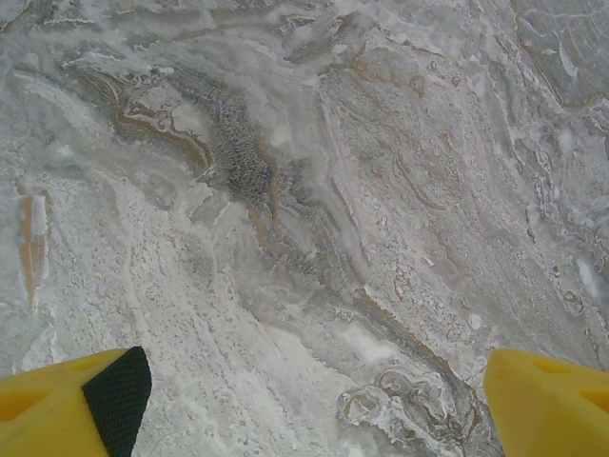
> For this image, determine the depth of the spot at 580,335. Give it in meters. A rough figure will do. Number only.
0.28
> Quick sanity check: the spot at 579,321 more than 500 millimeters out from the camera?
No
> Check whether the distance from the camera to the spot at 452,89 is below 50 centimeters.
Yes
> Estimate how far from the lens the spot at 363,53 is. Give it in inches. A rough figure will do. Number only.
10
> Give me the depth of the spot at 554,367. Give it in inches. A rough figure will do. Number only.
3
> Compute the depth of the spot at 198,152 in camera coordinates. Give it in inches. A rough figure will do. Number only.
8
